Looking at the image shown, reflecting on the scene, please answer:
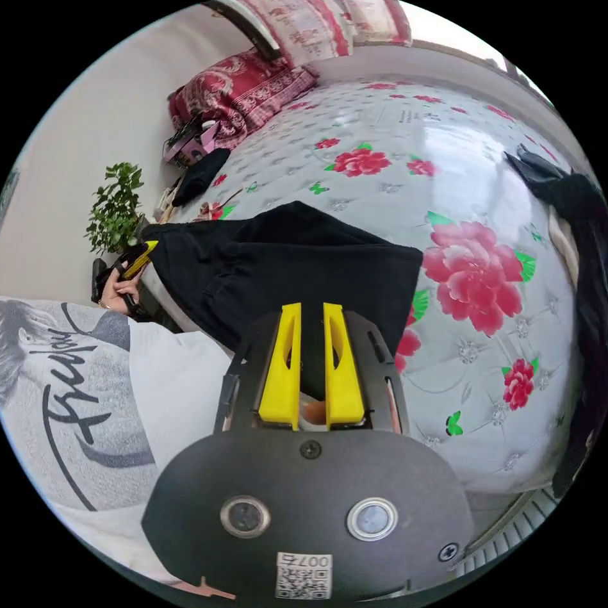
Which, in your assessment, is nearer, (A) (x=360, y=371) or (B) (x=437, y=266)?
(A) (x=360, y=371)

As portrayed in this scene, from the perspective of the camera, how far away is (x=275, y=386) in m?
0.07

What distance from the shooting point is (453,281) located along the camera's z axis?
0.650 ft

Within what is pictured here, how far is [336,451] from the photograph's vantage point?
0.04m

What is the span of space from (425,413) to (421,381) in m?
0.04

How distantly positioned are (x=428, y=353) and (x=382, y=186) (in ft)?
1.00

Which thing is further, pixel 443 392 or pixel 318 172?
pixel 318 172

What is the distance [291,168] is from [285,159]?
3.17 inches

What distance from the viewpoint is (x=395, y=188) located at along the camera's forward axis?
0.27 meters

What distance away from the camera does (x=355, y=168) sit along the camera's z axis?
0.33m

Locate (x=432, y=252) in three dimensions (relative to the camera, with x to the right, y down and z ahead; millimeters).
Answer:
(191, -79, 221)

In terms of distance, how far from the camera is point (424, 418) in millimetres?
164

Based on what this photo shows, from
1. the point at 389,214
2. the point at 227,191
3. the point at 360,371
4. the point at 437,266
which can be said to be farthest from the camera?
the point at 227,191

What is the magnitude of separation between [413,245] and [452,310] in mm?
111

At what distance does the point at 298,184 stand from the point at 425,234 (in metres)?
0.30

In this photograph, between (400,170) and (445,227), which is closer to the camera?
(445,227)

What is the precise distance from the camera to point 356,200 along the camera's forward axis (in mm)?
299

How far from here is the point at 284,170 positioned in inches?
16.50

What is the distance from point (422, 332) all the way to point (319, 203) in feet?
0.98

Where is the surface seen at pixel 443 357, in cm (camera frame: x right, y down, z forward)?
(17.9, 6.6, 18.1)

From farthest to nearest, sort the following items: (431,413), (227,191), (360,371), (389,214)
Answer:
(227,191), (389,214), (431,413), (360,371)

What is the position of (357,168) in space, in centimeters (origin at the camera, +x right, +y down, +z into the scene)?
(11.8, -30.1, 32.3)

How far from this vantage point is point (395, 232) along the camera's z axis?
25.2 centimetres
